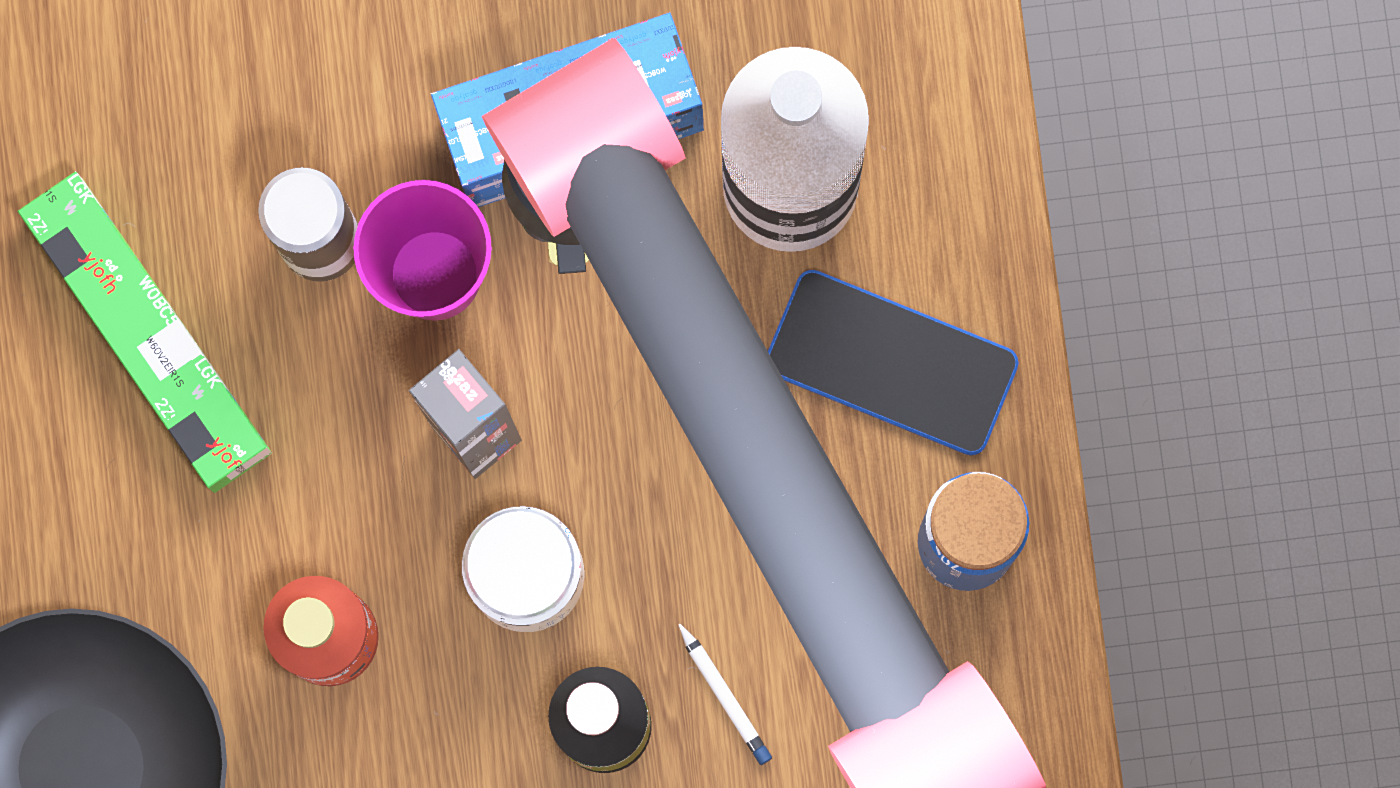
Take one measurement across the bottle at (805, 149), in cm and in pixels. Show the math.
Real span ≈ 8.4 cm
Edges: (722, 149), (864, 149)
Span in the image = 864 - 722 = 142 px
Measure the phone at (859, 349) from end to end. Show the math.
Real span ≈ 15.1 cm
Edges: (782, 318), (1001, 407)
Span in the image = √((1001 - 782)² + (407 - 318)²) = 236 px
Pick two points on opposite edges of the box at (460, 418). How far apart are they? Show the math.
Real span ≈ 4.2 cm
Edges: (439, 436), (494, 391)
Span in the image = √((494 - 439)² + (436 - 391)²) = 71 px
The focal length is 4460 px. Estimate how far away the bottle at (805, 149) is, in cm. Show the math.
Distance = focal length · real span / span in the image = 4460 · 8.4 / 142 = 263.8 cm
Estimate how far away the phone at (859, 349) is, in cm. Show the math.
Distance = focal length · real span / span in the image = 4460 · 15.1 / 236 = 285.4 cm
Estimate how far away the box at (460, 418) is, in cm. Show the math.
Distance = focal length · real span / span in the image = 4460 · 4.2 / 71 = 263.8 cm
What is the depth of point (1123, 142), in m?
3.568
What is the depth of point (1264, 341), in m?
3.548
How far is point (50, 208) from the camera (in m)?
2.853
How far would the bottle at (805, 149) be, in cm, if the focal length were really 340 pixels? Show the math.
Distance = focal length · real span / span in the image = 340 · 8.4 / 142 = 20.1 cm
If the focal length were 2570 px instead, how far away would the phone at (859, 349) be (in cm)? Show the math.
Distance = focal length · real span / span in the image = 2570 · 15.1 / 236 = 164.4 cm
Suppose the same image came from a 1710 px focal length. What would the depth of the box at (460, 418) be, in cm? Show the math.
Distance = focal length · real span / span in the image = 1710 · 4.2 / 71 = 101.2 cm
